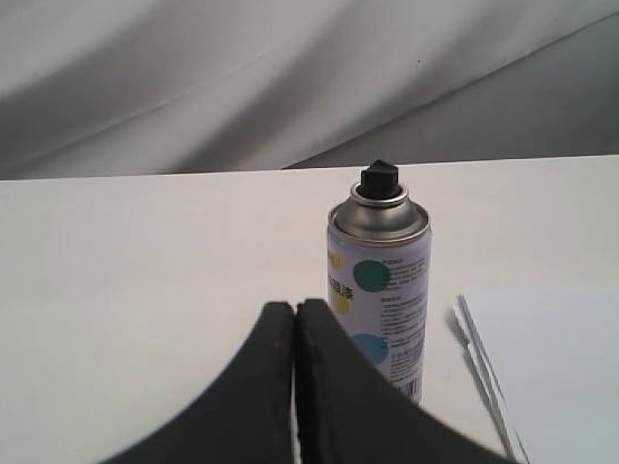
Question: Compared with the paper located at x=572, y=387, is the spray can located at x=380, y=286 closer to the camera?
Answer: yes

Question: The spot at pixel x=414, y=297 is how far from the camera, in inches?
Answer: It's about 11.6 inches away.

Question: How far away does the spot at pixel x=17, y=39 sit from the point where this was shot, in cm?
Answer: 85.2 centimetres, roughly.

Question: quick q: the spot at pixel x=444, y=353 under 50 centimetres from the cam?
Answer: yes

